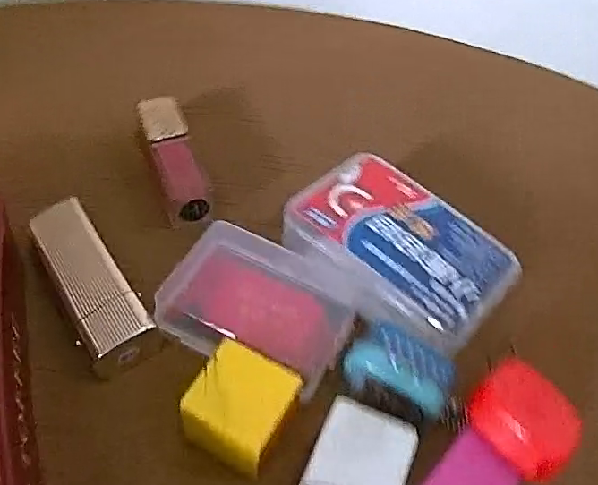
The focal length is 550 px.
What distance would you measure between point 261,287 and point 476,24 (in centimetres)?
33.0

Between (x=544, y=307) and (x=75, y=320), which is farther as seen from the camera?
(x=544, y=307)

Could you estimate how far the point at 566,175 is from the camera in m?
0.317

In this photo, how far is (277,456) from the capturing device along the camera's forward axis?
18.0 centimetres

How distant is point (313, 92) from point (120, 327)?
0.651ft

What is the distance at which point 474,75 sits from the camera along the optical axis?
0.377 metres

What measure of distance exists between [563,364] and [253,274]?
0.469 feet

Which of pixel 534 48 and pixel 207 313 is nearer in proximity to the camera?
pixel 207 313

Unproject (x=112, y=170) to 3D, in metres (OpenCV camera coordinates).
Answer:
(-0.092, -0.039, 0.264)

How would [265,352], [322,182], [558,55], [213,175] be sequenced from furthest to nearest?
[558,55], [213,175], [322,182], [265,352]

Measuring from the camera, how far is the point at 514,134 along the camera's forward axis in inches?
13.18

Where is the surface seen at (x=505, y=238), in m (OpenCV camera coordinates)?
(0.104, -0.005, 0.269)

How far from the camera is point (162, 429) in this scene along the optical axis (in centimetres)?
18.1

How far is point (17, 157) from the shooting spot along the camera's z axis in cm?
26.5

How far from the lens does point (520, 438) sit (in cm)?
16.5

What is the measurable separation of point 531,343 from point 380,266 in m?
0.087

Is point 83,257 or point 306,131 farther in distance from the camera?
point 306,131

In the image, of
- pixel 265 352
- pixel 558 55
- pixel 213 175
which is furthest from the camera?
pixel 558 55

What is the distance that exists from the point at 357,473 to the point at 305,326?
0.058m

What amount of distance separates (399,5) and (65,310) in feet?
1.138

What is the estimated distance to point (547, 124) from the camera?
353 millimetres

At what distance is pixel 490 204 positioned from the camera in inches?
11.18

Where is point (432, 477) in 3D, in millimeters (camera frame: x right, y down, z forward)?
(44, 75, 163)
